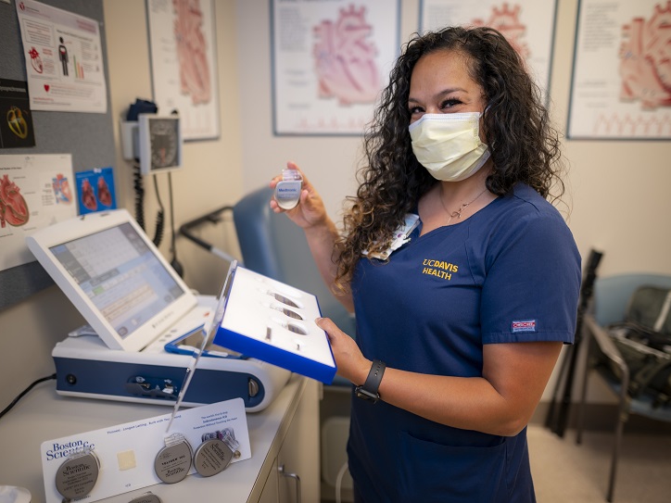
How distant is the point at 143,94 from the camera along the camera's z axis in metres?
1.58

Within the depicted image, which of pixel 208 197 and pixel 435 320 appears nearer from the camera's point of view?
pixel 435 320

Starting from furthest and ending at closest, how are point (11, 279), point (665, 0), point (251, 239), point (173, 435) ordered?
point (665, 0) → point (251, 239) → point (11, 279) → point (173, 435)

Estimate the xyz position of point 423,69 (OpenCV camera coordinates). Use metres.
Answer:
(0.19, -0.39, 1.03)

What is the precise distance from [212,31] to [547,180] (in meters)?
1.69

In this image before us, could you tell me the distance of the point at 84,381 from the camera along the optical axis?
106 centimetres

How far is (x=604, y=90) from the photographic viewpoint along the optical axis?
226 cm

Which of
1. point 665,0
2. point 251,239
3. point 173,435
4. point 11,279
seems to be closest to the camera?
point 173,435

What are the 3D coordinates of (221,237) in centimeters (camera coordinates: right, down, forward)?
(-54, -7, 232)

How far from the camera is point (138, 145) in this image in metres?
1.46

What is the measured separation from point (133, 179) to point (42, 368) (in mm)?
616

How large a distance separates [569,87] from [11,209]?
2286 millimetres

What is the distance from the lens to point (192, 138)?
77.4 inches

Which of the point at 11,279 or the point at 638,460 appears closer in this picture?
the point at 11,279

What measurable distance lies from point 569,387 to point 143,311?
2.20 m

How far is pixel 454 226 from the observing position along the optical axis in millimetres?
1003

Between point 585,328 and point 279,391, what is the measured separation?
1.95m

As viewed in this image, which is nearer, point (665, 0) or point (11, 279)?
point (11, 279)

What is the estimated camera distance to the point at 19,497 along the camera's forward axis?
75 centimetres

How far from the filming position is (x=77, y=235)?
1099mm

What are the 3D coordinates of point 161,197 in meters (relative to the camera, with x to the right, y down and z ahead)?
(-0.60, -0.19, 1.70)

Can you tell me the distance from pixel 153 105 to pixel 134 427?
1.01 m

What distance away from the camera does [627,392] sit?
203 centimetres
